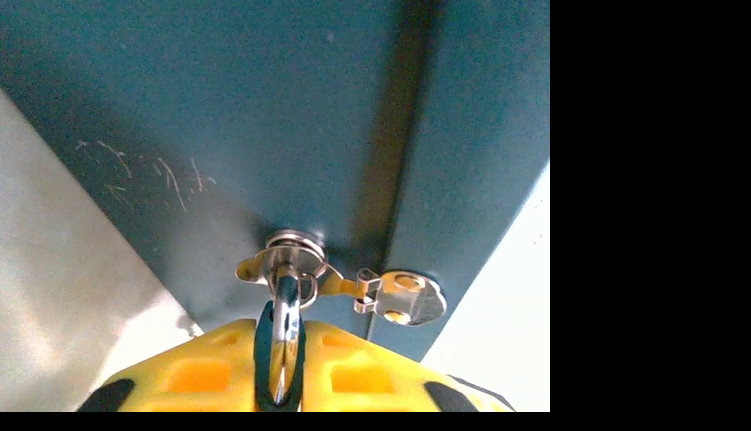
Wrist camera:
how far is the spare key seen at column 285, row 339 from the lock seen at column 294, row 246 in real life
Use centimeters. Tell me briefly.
Approximately 1.7 cm.
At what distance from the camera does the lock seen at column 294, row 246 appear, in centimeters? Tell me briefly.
Depth: 7.2 cm.
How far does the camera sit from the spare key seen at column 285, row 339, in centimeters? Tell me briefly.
6.7 cm.
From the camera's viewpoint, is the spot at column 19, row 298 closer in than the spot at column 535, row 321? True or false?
true
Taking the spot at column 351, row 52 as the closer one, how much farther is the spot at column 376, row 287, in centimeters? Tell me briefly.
3.2 cm, approximately.
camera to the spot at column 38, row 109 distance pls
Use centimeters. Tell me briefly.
About 6.1 cm.
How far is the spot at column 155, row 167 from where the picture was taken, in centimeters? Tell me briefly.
Somewhere near 6.7 cm.
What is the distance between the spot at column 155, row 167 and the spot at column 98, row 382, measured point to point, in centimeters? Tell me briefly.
I get 6.0 cm.
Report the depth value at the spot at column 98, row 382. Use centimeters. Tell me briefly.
Its depth is about 9.2 cm.
